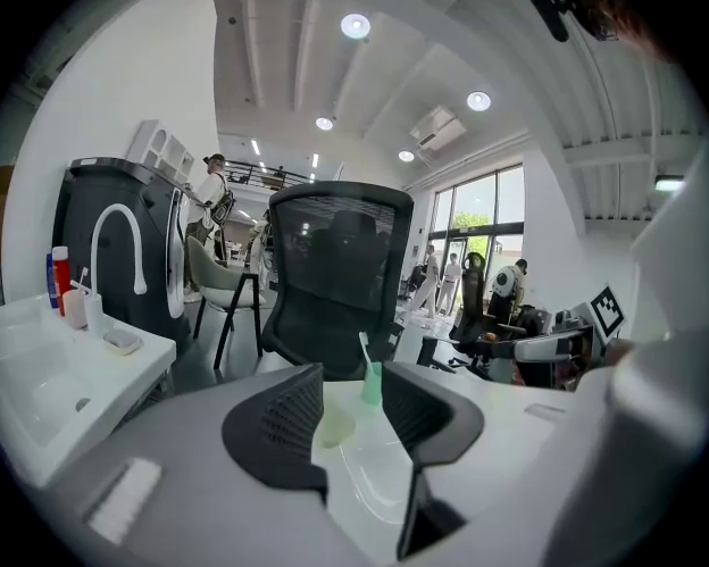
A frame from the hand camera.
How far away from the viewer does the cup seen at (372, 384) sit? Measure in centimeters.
37 cm
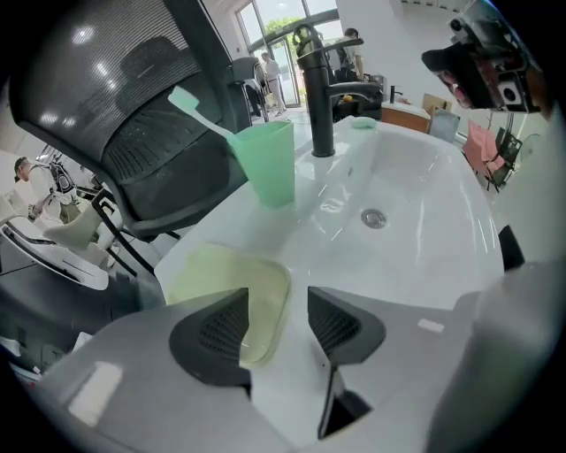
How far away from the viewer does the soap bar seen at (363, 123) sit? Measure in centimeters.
31 cm
